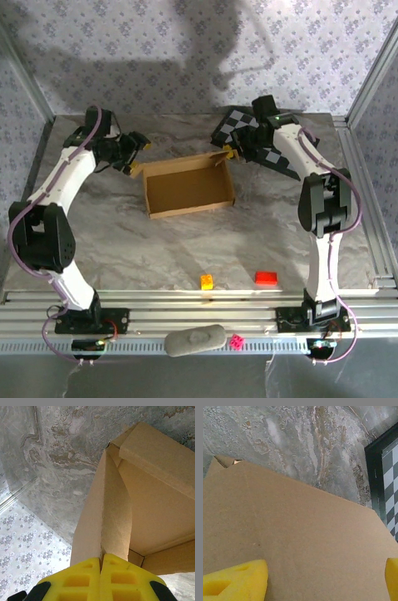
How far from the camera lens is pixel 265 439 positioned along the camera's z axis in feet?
0.770

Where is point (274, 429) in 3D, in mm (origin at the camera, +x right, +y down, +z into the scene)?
(-33, -96, 237)

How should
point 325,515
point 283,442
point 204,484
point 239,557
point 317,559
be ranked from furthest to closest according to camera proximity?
point 283,442 > point 325,515 > point 204,484 > point 317,559 > point 239,557

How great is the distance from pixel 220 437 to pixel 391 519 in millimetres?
434

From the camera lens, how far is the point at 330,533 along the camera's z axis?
161 millimetres

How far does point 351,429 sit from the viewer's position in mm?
321

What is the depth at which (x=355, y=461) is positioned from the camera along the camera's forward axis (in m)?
0.357

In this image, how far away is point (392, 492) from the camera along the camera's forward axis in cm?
41.9

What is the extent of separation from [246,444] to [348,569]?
0.589 ft

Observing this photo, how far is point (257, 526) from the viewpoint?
0.113 metres

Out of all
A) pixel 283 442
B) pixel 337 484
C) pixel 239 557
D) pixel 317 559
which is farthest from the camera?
pixel 337 484

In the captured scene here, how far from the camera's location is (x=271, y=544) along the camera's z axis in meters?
0.110

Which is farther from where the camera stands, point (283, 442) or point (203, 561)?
point (283, 442)

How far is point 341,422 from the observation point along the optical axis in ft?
0.991

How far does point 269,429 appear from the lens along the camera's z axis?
233mm

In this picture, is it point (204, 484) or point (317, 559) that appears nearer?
point (317, 559)

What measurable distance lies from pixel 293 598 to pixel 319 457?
24.0 centimetres

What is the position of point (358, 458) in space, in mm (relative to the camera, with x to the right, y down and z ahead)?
(120, -94, 360)

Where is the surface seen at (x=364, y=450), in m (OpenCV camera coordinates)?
(0.136, -0.111, 0.364)

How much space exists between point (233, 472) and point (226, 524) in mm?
42

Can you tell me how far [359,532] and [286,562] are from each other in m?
0.126

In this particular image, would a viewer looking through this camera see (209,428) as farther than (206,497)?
Yes
